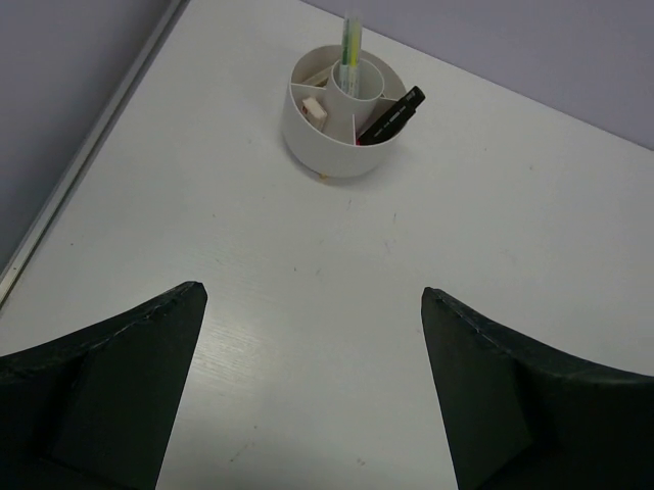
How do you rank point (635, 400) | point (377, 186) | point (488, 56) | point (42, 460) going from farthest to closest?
point (488, 56) > point (377, 186) > point (42, 460) > point (635, 400)

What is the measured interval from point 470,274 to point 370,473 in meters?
0.27

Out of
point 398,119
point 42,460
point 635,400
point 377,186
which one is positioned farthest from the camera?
point 377,186

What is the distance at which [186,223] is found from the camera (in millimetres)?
464

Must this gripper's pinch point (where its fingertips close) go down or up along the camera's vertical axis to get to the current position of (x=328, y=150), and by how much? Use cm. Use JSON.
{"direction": "up", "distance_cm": 12.8}

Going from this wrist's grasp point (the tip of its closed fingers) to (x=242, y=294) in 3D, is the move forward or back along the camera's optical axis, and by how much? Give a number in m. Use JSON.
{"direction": "forward", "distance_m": 0.303}

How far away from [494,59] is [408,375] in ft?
1.70

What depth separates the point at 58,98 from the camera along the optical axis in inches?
17.67

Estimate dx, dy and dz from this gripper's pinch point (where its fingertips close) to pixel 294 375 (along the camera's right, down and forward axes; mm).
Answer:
(-29, 121, 286)

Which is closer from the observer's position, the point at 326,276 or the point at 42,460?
the point at 42,460

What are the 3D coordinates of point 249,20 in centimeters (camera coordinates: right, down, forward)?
(-11.5, -33.9, 59.2)

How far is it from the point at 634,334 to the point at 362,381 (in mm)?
413

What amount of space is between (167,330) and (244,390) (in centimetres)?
32.9

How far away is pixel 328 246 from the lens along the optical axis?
1.630ft

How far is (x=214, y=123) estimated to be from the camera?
0.52 m

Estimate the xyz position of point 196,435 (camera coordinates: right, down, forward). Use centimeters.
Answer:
(-12.9, 18.5, 39.4)

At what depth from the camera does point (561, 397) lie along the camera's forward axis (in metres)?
0.06

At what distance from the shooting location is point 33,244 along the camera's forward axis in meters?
0.42

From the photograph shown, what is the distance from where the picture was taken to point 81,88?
48.3 cm

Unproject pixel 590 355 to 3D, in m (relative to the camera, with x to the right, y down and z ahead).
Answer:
(0.354, 0.144, 0.534)

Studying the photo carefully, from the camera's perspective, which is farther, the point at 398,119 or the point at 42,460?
the point at 398,119

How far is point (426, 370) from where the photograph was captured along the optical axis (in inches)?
18.63

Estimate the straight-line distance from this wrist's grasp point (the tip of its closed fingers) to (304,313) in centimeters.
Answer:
31.8

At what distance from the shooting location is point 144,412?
10.3cm

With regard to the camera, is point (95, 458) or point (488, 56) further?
point (488, 56)

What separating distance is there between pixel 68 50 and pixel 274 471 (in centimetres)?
50.6

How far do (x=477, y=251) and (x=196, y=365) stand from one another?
1.261 ft
